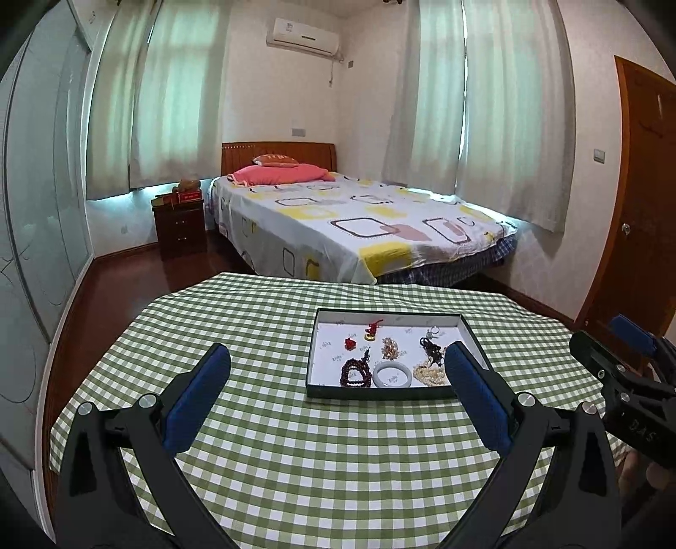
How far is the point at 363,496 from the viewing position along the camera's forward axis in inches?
9.15

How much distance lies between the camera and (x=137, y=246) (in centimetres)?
196.6

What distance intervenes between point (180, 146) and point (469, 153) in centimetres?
243.5

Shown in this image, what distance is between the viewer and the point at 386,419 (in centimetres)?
34.5

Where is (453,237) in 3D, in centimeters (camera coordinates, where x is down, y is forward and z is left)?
(-16.5, 115.0, -54.7)

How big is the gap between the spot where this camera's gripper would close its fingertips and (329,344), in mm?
380

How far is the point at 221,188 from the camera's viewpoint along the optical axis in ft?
6.240

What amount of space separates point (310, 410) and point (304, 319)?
23.5cm

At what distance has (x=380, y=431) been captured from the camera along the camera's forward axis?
1.070ft

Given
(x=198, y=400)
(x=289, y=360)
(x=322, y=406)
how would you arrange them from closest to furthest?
(x=198, y=400), (x=322, y=406), (x=289, y=360)

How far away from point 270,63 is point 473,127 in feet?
6.954

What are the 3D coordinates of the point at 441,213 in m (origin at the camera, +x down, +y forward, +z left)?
(-0.351, 1.436, -0.609)

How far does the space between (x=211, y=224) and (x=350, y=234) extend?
1966 millimetres

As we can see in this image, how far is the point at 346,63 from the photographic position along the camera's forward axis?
237.0cm

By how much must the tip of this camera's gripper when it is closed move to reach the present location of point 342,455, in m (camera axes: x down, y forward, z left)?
(0.211, 0.159, -0.005)

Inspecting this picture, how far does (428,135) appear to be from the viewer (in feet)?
5.996

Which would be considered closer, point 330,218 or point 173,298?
point 173,298

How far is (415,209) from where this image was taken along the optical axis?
57.76 inches

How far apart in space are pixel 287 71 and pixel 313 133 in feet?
2.744

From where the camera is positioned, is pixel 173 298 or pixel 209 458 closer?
pixel 209 458

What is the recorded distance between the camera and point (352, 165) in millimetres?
2802

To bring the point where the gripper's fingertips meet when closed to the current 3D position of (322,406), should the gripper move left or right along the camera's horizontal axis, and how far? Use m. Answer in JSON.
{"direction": "left", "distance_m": 0.024}

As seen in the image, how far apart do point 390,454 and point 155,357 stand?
453 millimetres

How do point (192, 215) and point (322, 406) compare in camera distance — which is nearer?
point (322, 406)

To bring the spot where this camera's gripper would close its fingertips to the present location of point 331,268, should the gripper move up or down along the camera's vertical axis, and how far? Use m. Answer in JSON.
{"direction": "up", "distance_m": 0.048}

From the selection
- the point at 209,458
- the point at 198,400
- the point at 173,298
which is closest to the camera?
the point at 198,400

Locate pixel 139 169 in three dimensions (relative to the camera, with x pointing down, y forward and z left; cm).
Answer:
(-89.3, 162.7, 171.6)
